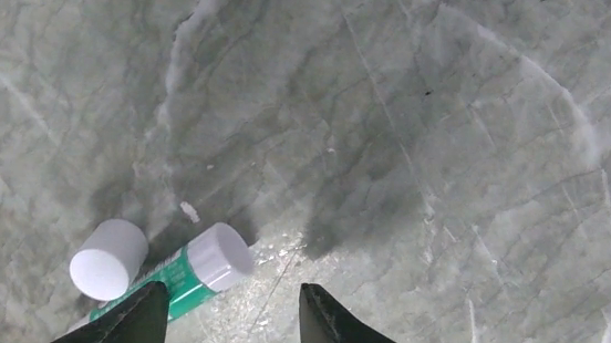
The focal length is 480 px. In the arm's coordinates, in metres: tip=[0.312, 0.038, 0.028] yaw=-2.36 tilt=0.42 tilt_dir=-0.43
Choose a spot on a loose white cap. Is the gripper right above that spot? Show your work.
Loose white cap: at (109, 259)
Spot straight below the gripper: (234, 290)
Error right in the image: about -0.039 m
Error up in the image: about 0.009 m
Image right, in the arm's axes = (cos(yaw), sin(yaw)) = (cos(-2.36), sin(-2.36)) = (-0.710, -0.704)
Image up, in the arm's axes = (-sin(yaw), cos(yaw)) = (0.704, -0.710)
Move = error right * image right + error up * image up = -0.039 * (-0.710, -0.704) + 0.009 * (0.704, -0.710) = (0.034, 0.021) m
Goal = tip + move = (0.312, 0.038) + (0.034, 0.021) = (0.346, 0.059) m
Length of the move = sqrt(0.034^2 + 0.021^2) = 0.040 m
Lined up (within 0.02 m)? 0.040 >= 0.02, so no
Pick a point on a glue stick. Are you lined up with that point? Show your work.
Glue stick: at (186, 279)
Spot straight below the gripper: (234, 290)
Error right in the image: about -0.016 m
Error up in the image: about 0.003 m
Image right, in the arm's axes = (cos(yaw), sin(yaw)) = (cos(-2.36), sin(-2.36)) = (-0.710, -0.704)
Image up, in the arm's axes = (-sin(yaw), cos(yaw)) = (0.704, -0.710)
Move = error right * image right + error up * image up = -0.016 * (-0.710, -0.704) + 0.003 * (0.704, -0.710) = (0.013, 0.009) m
Goal = tip + move = (0.312, 0.038) + (0.013, 0.009) = (0.325, 0.047) m
Length of the move = sqrt(0.013^2 + 0.009^2) = 0.016 m
Lined up (within 0.02 m)? 0.016 < 0.02, so yes
